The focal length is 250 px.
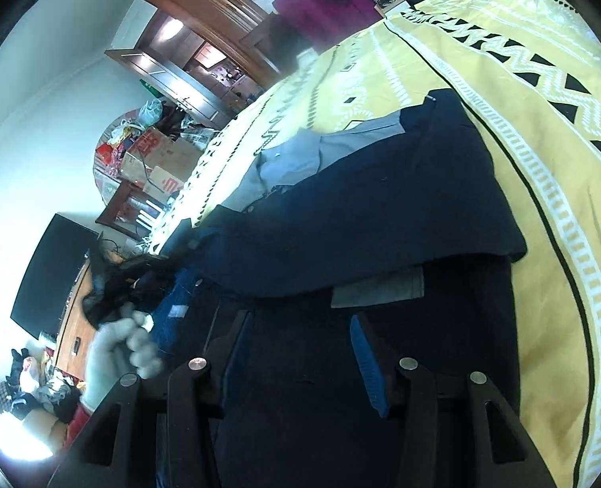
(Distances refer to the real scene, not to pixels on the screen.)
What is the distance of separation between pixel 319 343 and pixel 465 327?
10.7 centimetres

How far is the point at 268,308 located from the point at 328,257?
8.0cm

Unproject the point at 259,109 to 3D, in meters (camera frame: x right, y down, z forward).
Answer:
(-0.159, -0.528, 0.844)

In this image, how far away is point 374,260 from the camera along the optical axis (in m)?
0.169

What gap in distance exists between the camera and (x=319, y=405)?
0.476 ft

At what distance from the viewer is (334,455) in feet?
0.368

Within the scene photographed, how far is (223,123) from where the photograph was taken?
218.0 centimetres

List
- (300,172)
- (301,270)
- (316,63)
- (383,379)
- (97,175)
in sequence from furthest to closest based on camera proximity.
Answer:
(97,175) → (316,63) → (300,172) → (301,270) → (383,379)

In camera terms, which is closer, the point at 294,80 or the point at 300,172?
the point at 300,172

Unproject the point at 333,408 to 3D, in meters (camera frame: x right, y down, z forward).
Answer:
(0.022, 0.110, 0.138)

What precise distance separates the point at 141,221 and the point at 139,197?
0.198 meters

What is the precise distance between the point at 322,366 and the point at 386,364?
100mm

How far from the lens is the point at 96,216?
1.389 metres

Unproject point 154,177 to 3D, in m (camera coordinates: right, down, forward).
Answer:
(-1.051, -0.496, 1.503)

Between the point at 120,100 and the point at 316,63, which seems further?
the point at 120,100

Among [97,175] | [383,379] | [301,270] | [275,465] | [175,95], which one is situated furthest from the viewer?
[175,95]

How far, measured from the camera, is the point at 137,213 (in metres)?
1.585

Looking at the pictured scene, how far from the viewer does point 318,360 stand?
0.552 ft

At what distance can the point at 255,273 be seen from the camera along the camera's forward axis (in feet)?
0.793

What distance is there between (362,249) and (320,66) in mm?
780

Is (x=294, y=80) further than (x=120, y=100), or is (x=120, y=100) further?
(x=120, y=100)

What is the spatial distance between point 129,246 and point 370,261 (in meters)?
1.841

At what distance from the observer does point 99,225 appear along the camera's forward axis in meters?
1.357
